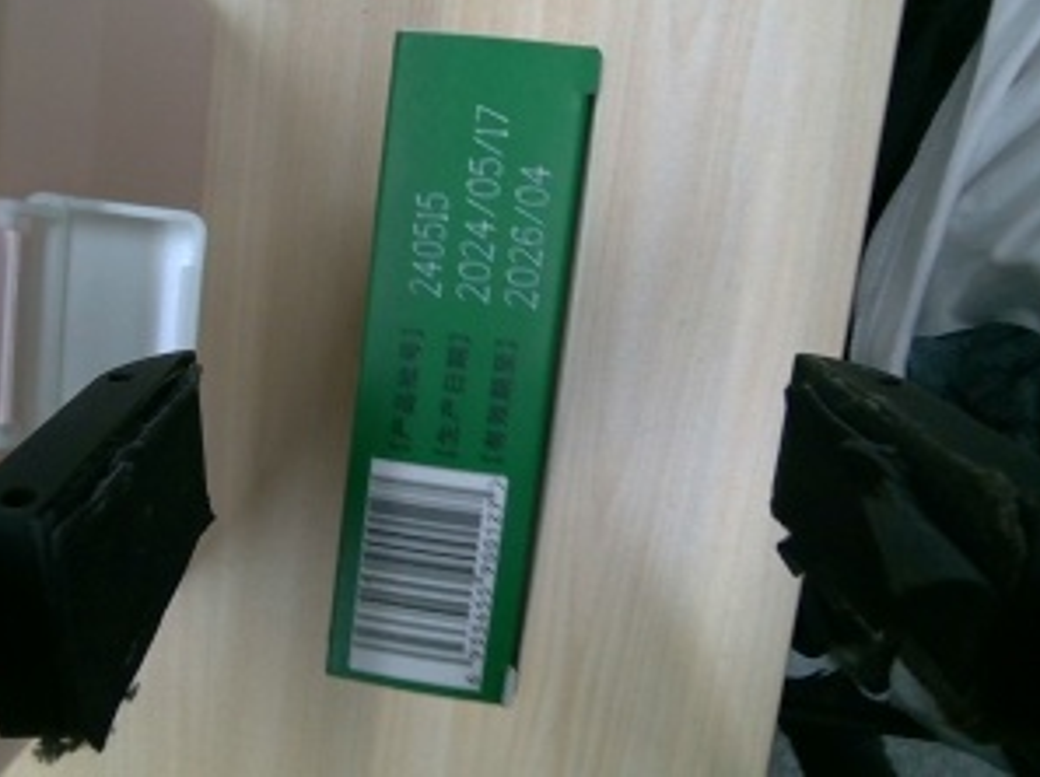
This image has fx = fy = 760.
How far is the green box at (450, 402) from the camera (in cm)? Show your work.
Actual size ≈ 9.2 cm
Opposite edges: (411, 687), (501, 39)
Size in the image = √((501 − 411)² + (687 − 39)²) = 654 px
Depth = focal length × actual size ÷ size in the image = 760 × 9.2 ÷ 654 = 10.7 cm
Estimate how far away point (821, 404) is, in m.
0.085
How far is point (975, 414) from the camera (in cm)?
26.9
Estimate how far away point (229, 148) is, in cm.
24.4
